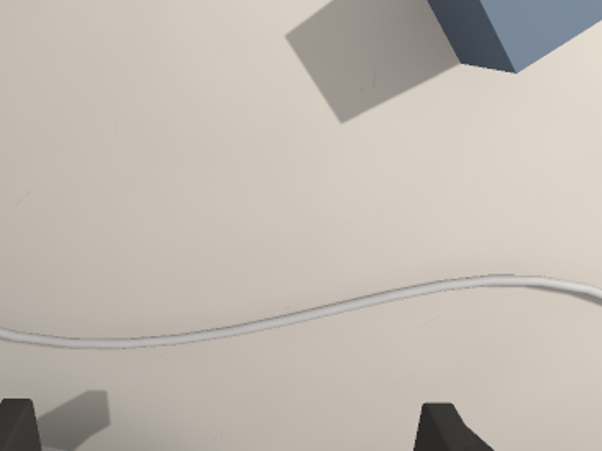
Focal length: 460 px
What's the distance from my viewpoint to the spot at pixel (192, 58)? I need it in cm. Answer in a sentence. The spot at pixel (192, 58) has a depth from the camera of 16.0 cm.
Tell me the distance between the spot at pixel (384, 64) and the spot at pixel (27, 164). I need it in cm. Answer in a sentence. The vector from the spot at pixel (384, 64) to the spot at pixel (27, 164) has a length of 14.2 cm.
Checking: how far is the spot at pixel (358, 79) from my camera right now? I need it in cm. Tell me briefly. The depth of the spot at pixel (358, 79) is 17.1 cm.
